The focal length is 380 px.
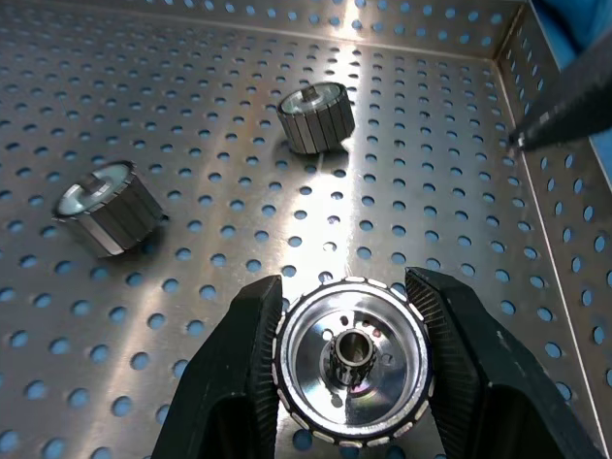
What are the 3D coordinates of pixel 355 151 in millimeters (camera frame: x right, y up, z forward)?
(29, 46, 226)

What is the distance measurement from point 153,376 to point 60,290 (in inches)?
2.34

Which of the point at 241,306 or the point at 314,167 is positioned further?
the point at 314,167

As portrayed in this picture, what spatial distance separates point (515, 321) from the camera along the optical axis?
0.168 meters

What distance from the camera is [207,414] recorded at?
0.060 m

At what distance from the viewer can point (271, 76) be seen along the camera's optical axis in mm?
271

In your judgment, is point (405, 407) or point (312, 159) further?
point (312, 159)

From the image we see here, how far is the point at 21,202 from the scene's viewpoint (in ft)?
0.632

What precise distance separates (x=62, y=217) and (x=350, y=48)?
0.239 m

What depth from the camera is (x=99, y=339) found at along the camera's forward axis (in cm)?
15.3

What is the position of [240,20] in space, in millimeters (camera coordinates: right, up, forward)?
(-52, 165, 302)

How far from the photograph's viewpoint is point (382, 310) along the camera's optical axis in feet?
0.301

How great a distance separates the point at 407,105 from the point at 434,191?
78 millimetres

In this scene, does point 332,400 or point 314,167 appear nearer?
point 332,400

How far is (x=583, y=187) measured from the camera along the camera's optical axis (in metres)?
0.187

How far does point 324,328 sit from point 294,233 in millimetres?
97

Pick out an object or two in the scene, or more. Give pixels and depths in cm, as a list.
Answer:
- metal roller (353, 359): 8.6 cm

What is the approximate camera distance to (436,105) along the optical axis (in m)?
0.260
